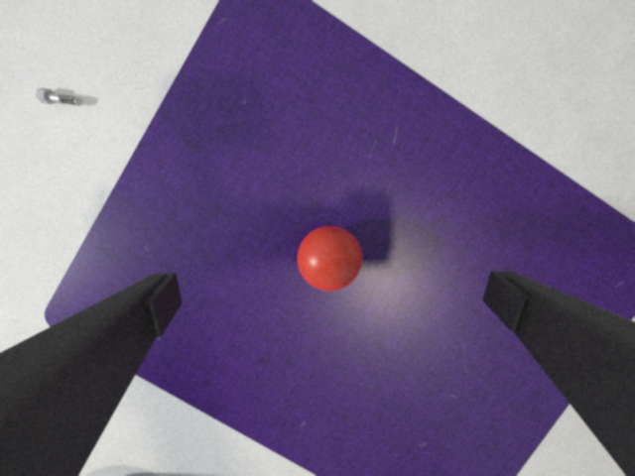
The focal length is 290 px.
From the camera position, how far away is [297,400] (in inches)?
7.77

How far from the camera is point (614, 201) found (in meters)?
0.189

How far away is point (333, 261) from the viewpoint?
0.151 metres

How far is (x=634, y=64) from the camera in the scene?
0.181 m

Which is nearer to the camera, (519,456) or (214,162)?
(214,162)

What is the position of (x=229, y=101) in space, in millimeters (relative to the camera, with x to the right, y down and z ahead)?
(-54, -84, 178)

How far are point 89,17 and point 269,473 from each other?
12.36 inches

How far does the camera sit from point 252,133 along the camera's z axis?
0.591ft

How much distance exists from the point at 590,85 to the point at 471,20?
86 millimetres

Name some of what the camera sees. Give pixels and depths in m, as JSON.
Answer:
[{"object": "bolt", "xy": [56, 97], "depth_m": 0.170}, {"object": "ball", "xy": [329, 258], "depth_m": 0.151}]

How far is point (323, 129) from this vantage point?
0.181 metres

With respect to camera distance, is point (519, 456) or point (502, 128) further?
point (519, 456)

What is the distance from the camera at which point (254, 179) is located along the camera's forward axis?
18.3 centimetres

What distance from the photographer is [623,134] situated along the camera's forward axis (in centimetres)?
18.5

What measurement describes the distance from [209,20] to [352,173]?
0.124 meters

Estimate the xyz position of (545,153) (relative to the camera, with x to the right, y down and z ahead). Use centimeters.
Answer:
(14.5, -5.4, 18.5)

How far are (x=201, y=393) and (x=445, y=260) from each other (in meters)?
0.185
